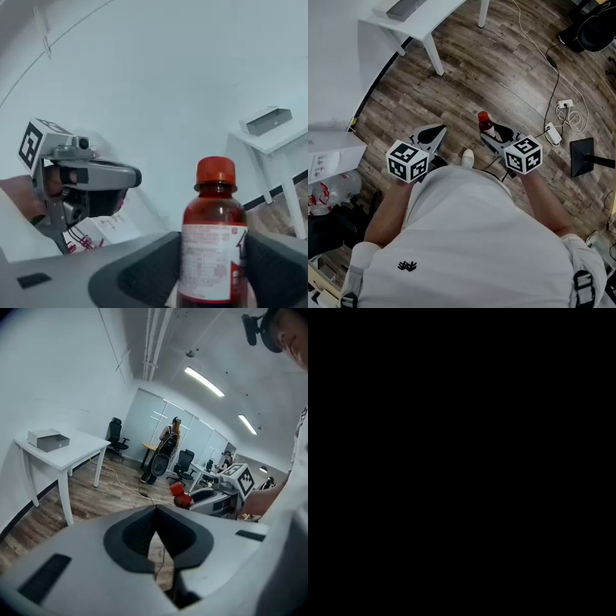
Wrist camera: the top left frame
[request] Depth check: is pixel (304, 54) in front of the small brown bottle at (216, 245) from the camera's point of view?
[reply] No
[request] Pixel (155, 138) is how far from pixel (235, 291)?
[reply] Roughly 109.0 centimetres.
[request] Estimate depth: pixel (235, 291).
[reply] Roughly 7.8 centimetres.
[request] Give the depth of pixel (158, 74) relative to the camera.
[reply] It's 104.6 centimetres away.
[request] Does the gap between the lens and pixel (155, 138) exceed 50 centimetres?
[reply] Yes
